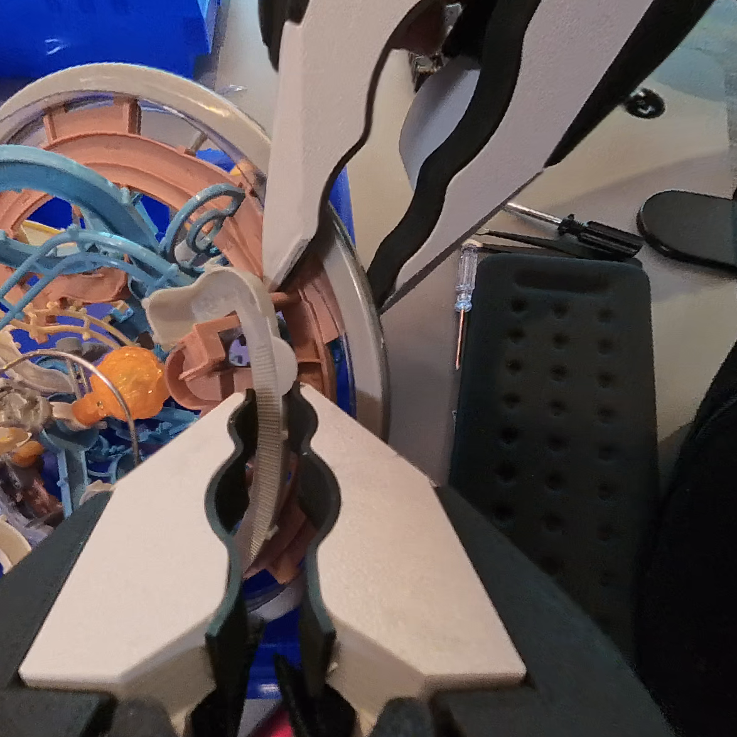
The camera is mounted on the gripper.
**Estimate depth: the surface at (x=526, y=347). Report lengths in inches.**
about 12.5 in

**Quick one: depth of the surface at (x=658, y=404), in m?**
about 0.334 m

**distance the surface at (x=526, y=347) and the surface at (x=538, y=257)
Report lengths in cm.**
about 6.9 cm

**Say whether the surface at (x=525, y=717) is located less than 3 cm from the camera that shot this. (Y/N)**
N

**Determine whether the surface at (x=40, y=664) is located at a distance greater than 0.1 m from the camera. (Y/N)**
N

